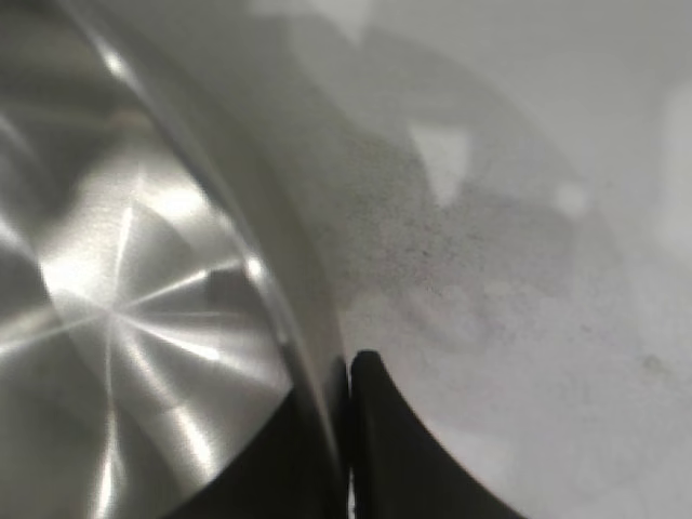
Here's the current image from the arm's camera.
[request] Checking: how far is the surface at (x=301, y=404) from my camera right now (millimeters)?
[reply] About 95 millimeters
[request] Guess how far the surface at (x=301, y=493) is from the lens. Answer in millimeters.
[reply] About 70 millimeters
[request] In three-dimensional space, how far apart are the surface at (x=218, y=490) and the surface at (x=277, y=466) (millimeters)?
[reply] About 9 millimeters
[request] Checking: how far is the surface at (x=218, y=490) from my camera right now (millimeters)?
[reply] About 70 millimeters
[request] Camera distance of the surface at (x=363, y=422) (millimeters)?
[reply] About 93 millimeters
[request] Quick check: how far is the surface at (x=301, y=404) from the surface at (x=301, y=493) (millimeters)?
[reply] About 25 millimeters
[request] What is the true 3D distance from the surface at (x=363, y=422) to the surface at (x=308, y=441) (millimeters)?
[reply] About 12 millimeters
